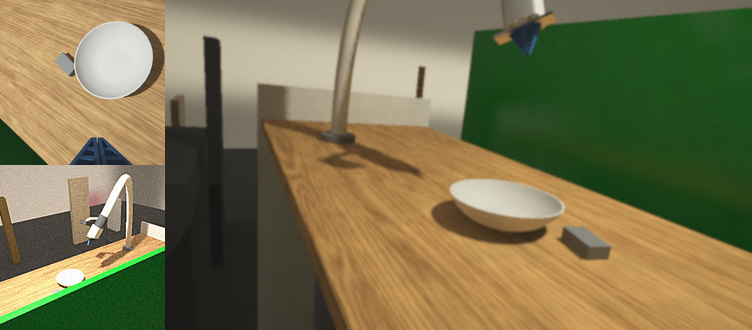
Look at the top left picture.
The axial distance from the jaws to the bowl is 27.3 cm.
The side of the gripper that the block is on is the left.
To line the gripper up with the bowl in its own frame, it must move 1.8 cm up.
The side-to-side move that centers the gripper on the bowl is 6.3 cm right.
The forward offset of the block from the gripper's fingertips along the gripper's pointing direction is 30.6 cm.
